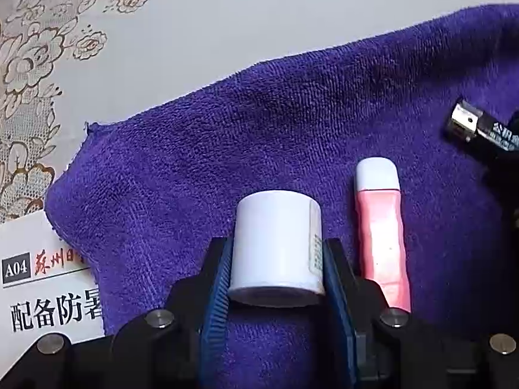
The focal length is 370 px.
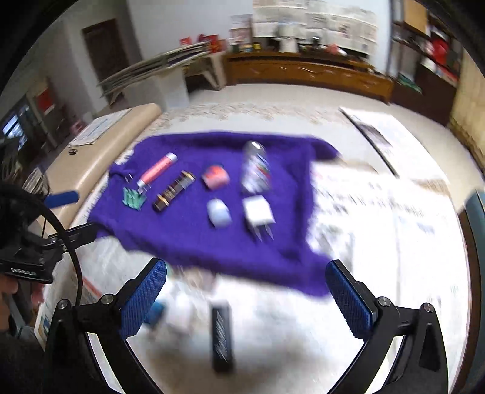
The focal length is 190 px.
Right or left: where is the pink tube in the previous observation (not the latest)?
right
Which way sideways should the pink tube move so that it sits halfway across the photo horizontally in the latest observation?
right
